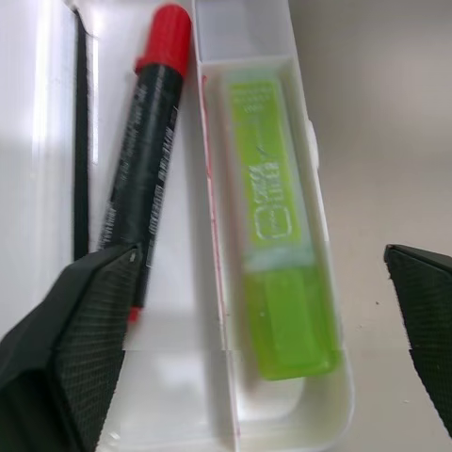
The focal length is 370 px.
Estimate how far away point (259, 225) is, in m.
0.120
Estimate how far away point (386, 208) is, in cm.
14.0
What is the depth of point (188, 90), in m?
0.147
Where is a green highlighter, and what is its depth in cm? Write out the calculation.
Pixel: (285, 296)
Edge pixels: (239, 71), (303, 376)
Apparent size = √((303 − 239)² + (376 − 71)²) = 312 px
True size ≈ 10.5 cm
Distance = focal length × true size / apparent size = 370 × 10.5 / 312 = 12.5 cm
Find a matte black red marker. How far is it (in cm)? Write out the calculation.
Pixel: (137, 192)
Edge pixels: (120, 156), (168, 165)
Apparent size = √((168 − 120)² + (165 − 156)²) = 49 px
True size ≈ 1.7 cm
Distance = focal length × true size / apparent size = 370 × 1.7 / 49 = 12.8 cm
